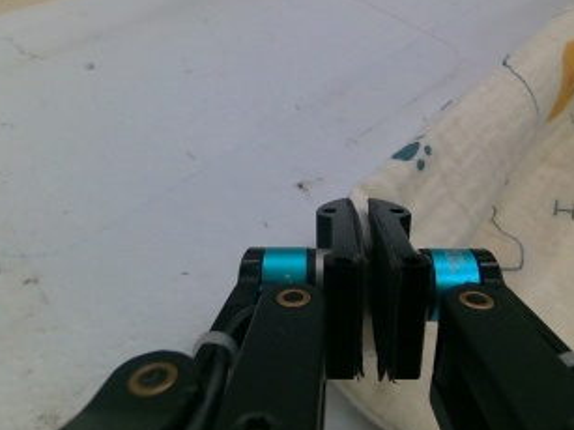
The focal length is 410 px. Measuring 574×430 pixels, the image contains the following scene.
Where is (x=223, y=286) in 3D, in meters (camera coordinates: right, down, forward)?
(-0.024, 0.028, 0.160)

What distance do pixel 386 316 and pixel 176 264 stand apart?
0.106 m

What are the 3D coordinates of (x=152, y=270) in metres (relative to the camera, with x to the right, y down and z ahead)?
(-0.053, 0.022, 0.165)

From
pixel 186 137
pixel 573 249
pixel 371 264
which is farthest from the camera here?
pixel 186 137

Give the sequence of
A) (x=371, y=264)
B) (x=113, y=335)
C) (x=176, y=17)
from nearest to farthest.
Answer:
(x=371, y=264), (x=113, y=335), (x=176, y=17)

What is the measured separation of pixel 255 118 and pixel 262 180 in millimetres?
45

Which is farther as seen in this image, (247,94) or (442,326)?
(247,94)

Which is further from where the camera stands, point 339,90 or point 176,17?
point 176,17

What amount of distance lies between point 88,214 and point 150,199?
0.026 metres

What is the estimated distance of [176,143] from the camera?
0.209m

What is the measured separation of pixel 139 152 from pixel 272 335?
167 mm

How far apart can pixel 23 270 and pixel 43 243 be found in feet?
0.042

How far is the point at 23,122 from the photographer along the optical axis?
8.62 inches

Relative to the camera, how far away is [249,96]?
23.4 cm

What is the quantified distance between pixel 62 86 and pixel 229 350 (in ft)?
0.744

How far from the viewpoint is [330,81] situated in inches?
9.60

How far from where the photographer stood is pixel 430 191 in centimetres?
12.9

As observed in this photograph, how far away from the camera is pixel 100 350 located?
145 millimetres

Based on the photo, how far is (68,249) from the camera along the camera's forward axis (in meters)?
0.171

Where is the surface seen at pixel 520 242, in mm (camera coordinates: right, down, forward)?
(103, 12, 171)

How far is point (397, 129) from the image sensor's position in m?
0.216

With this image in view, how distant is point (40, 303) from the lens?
15.7 cm

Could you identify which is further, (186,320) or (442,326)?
(186,320)
